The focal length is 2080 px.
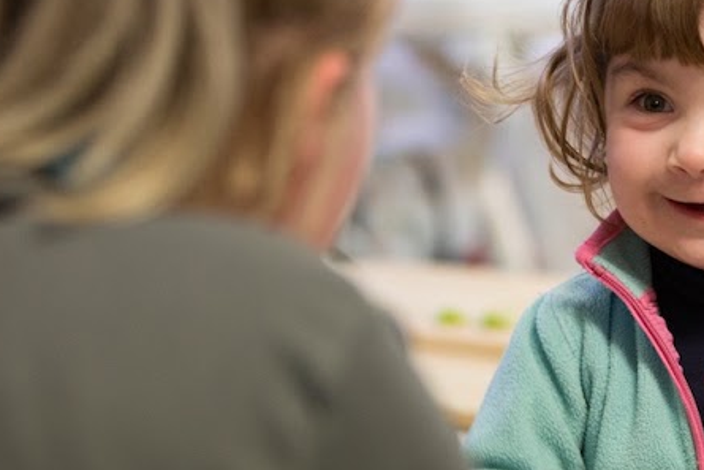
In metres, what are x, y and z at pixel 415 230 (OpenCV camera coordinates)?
(0.10, -0.01, 3.42)

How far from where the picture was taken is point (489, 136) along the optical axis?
3.44m

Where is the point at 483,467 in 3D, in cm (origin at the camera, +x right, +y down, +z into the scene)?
(7, 13, 116)

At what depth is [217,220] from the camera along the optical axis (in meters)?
0.68

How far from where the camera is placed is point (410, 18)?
9.86 ft

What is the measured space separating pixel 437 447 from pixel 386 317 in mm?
46

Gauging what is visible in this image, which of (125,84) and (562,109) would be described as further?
(562,109)

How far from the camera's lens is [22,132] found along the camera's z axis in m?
0.67

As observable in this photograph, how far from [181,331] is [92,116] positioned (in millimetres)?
83

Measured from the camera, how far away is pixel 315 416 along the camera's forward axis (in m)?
0.64

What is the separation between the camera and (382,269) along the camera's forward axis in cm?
215

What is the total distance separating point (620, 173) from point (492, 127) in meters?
2.25

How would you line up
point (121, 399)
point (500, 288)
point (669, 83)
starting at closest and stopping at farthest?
1. point (121, 399)
2. point (669, 83)
3. point (500, 288)

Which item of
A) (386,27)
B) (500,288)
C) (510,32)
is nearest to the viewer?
(386,27)

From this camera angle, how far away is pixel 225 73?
0.68 metres

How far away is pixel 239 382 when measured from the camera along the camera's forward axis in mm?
632

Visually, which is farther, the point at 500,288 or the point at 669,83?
the point at 500,288

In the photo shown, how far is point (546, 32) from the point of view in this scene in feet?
10.1

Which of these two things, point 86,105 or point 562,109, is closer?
point 86,105

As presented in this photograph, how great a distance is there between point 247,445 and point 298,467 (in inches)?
0.7

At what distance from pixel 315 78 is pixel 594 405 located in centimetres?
49

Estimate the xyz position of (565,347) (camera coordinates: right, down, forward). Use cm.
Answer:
(12, 6, 119)

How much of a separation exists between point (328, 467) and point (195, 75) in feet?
0.45
